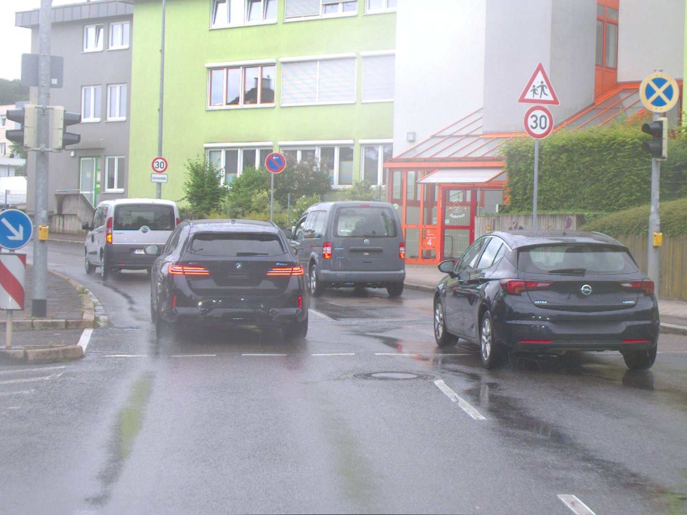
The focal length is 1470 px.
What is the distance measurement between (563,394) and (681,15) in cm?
3157

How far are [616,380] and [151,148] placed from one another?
49.3 meters

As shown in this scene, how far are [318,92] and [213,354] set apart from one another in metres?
39.7

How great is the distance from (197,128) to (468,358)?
44.4 meters

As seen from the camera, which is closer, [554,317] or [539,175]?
[554,317]

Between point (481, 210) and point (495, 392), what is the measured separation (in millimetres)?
26379

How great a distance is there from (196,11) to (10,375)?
157 feet

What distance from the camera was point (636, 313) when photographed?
14383mm

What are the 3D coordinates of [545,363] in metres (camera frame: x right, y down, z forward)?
(1.96, 1.02, 14.30)

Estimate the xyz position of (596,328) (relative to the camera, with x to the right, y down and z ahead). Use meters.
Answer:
(2.45, 0.68, 14.29)

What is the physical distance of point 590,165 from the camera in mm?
31493

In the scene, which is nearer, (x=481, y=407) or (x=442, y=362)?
(x=481, y=407)

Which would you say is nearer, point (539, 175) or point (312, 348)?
point (312, 348)

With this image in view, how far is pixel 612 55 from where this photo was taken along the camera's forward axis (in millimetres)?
45104

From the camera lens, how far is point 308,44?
56530 millimetres

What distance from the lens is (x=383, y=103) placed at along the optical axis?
54110 mm

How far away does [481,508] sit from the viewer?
26.2 ft

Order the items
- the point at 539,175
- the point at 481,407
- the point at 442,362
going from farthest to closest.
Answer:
the point at 539,175 → the point at 442,362 → the point at 481,407

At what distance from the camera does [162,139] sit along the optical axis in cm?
6158

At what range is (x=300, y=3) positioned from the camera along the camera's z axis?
56861 mm

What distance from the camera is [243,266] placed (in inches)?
683

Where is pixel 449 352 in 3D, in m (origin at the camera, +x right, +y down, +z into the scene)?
(1.23, 1.10, 17.01)

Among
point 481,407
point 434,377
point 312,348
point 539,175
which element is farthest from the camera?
point 539,175
